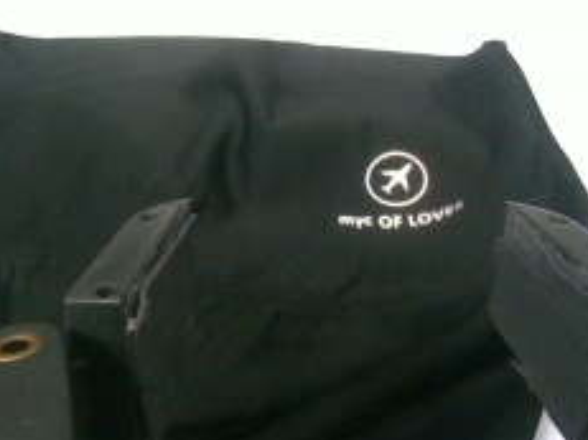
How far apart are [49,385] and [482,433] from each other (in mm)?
142

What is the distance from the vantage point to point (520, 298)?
0.308 ft

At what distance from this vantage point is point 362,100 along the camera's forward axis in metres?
0.240

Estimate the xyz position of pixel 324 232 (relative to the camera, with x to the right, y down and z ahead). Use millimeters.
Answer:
(11, 5, 204)

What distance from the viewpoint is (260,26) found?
11.18 inches

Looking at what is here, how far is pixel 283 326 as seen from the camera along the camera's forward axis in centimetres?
18.6

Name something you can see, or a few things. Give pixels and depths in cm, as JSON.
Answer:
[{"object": "garment", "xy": [6, 202], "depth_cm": 22.9}, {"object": "small white plane logo", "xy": [395, 179], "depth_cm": 21.3}]

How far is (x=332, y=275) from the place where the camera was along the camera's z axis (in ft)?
0.637

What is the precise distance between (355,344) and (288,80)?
129 mm

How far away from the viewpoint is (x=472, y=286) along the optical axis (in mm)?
189

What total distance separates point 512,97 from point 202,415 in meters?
0.173

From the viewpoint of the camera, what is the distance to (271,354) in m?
0.181

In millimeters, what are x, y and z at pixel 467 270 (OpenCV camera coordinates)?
(60, 17, 191)

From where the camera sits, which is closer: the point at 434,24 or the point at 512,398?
the point at 512,398

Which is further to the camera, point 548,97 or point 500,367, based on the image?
point 548,97

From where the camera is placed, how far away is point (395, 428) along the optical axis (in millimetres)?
168

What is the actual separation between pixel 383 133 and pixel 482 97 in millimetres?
47

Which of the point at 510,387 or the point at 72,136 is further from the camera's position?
the point at 72,136
